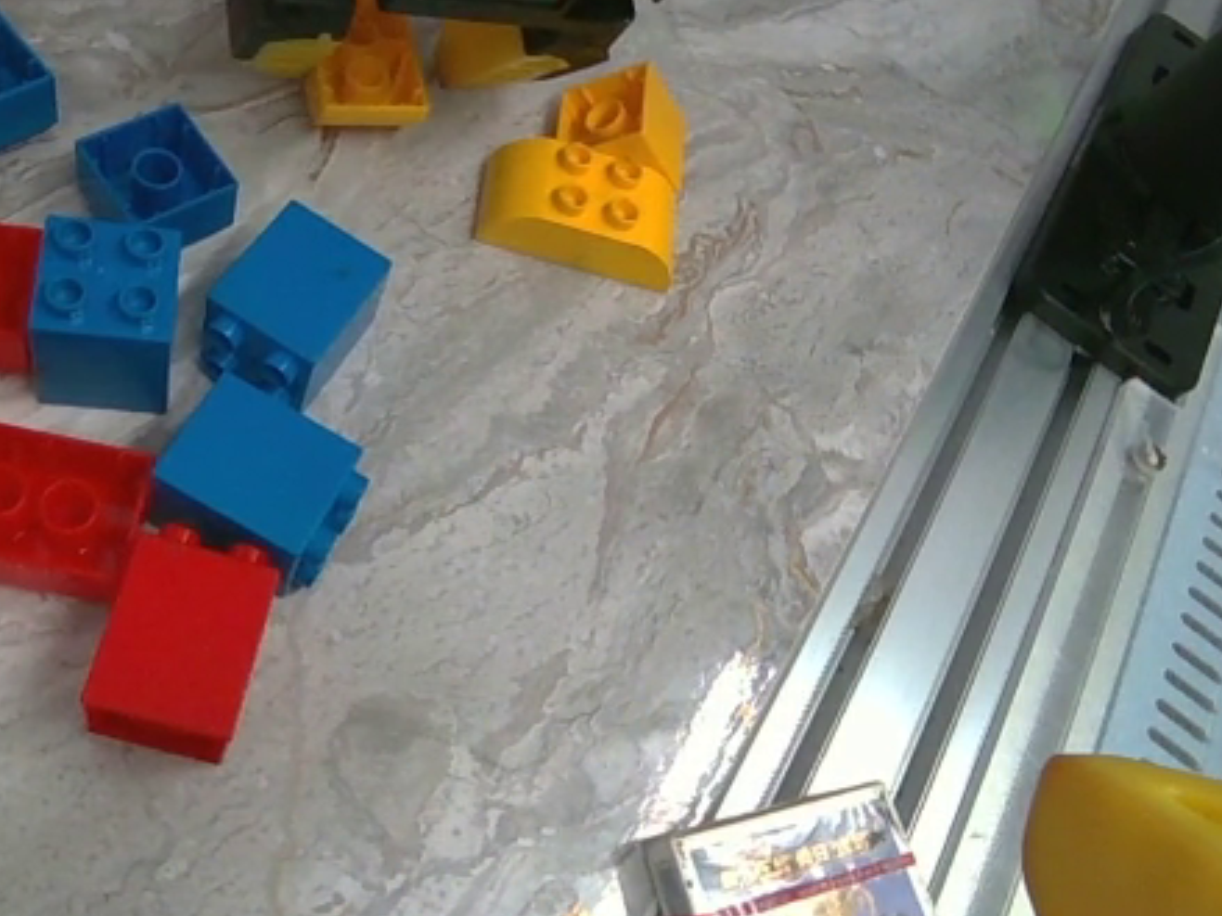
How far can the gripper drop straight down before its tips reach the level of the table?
169 millimeters
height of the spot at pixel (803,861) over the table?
21 millimeters
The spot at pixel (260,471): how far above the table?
31 millimeters
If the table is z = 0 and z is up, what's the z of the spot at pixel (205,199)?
23 millimeters
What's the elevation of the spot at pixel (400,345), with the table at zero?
0 millimeters
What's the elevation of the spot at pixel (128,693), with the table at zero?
32 millimeters
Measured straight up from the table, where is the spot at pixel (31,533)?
16 millimeters
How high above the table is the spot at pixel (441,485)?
0 millimeters
